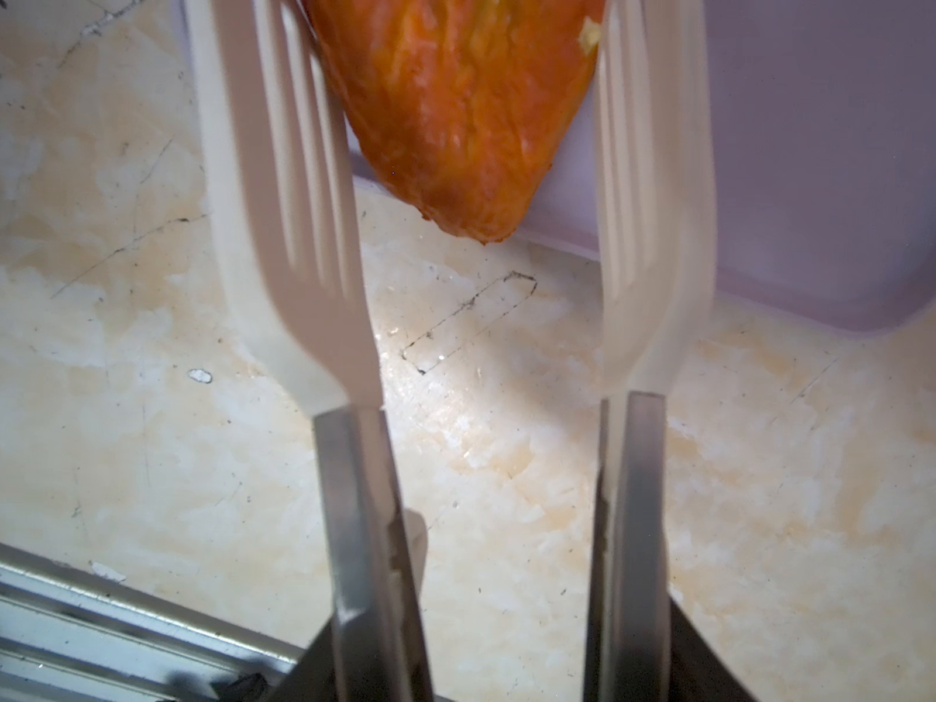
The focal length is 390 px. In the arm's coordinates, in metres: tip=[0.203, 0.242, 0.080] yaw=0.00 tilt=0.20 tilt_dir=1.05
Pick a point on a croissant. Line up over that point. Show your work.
Croissant: at (459, 81)
Going straight down, the gripper lands at: (478, 419)
Offset right in the picture ≈ -0.006 m
Offset up in the picture ≈ 0.102 m
Picture right, in the arm's axes = (cos(yaw), sin(yaw)) = (cos(0.00), sin(0.00)) = (1.000, 0.000)
Picture up, in the arm's axes = (-sin(yaw), cos(yaw)) = (0.000, 1.000)
Move = offset right × picture right + offset up × picture up = -0.006 × (1.000, 0.000) + 0.102 × (0.000, 1.000) = (-0.006, 0.102) m
Goal = tip + move = (0.203, 0.242) + (-0.006, 0.102) = (0.197, 0.344) m
Distance to move = √((-0.006)² + 0.102²) = 0.102 m
Lined up already (within 0.02 m)? 0.102 ≥ 0.02, so no
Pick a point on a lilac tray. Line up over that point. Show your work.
Lilac tray: at (880, 106)
Going straight down, the gripper lands at: (478, 419)
Offset right in the picture ≈ 0.140 m
Offset up in the picture ≈ 0.110 m
Picture right, in the arm's axes = (cos(yaw), sin(yaw)) = (cos(0.00), sin(0.00)) = (1.000, 0.000)
Picture up, in the arm's axes = (-sin(yaw), cos(yaw)) = (0.000, 1.000)
Move = offset right × picture right + offset up × picture up = 0.140 × (1.000, 0.000) + 0.110 × (0.000, 1.000) = (0.140, 0.110) m
Goal = tip + move = (0.203, 0.242) + (0.140, 0.110) = (0.343, 0.352) m
Distance to move = √(0.140² + 0.110²) = 0.178 m
Lined up already (within 0.02 m)? 0.178 ≥ 0.02, so no
